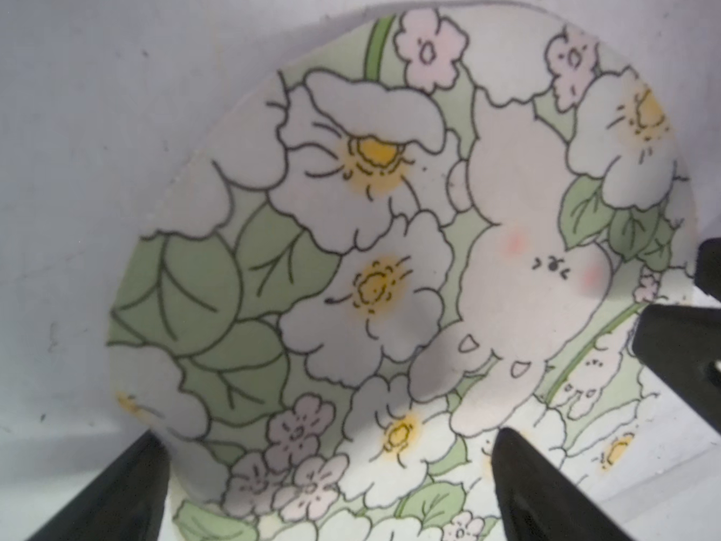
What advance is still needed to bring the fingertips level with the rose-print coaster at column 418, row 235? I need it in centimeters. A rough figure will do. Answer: 2
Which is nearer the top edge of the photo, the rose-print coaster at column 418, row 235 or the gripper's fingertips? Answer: the rose-print coaster at column 418, row 235
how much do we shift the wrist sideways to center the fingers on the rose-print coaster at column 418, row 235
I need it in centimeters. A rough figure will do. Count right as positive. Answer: 2
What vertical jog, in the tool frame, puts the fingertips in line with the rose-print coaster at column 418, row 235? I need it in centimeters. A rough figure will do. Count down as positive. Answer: -5
